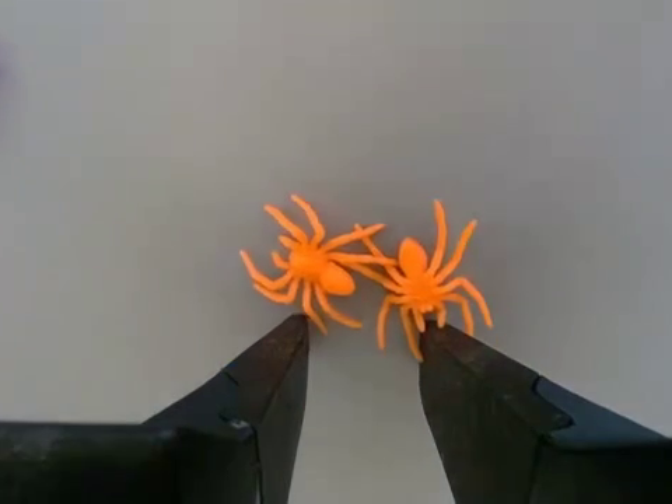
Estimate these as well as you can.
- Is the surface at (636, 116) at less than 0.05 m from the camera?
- no
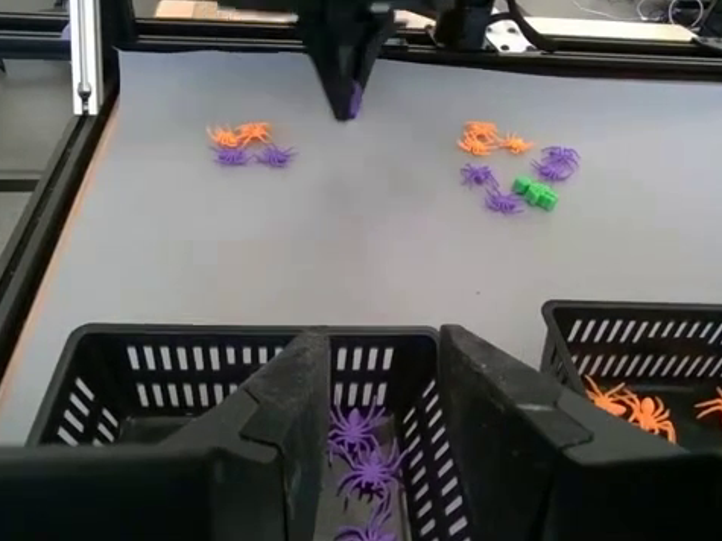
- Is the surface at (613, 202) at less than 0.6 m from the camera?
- yes
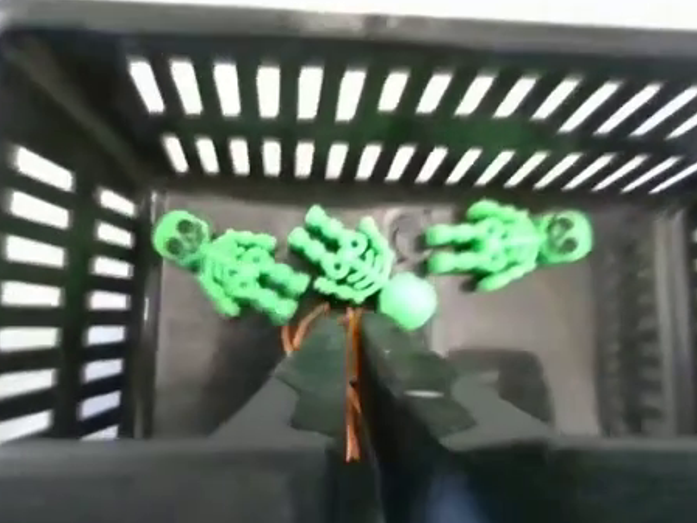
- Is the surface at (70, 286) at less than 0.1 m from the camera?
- yes
